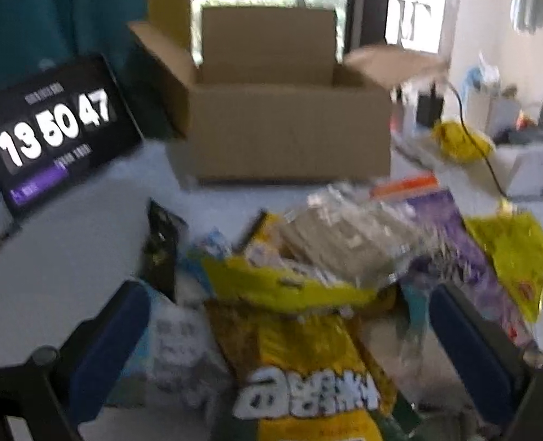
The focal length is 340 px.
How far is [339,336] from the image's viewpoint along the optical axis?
19.0 centimetres

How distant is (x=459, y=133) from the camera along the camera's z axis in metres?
0.45

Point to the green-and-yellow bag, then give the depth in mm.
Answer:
(311, 408), 140 mm

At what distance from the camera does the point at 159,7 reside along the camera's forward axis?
1.459 feet

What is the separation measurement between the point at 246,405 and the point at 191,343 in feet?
0.20

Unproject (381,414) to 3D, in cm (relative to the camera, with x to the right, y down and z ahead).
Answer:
(5.3, 9.8, 14.1)

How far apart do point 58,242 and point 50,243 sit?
0.01 meters

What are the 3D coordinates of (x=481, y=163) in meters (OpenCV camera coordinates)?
(0.380, -0.097, 0.521)

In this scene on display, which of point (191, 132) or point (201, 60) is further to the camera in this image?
point (201, 60)

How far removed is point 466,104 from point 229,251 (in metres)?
0.58

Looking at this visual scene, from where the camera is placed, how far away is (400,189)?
13.86 inches

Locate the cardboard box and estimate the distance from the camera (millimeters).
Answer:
(283,117), 388 millimeters

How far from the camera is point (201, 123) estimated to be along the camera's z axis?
1.234 feet

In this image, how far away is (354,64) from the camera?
0.54m

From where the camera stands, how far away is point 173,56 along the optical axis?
0.42 metres

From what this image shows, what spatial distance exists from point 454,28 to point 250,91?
2252 millimetres

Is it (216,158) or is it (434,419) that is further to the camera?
(216,158)

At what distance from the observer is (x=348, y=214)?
29.6 cm

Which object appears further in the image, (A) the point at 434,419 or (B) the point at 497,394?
(A) the point at 434,419
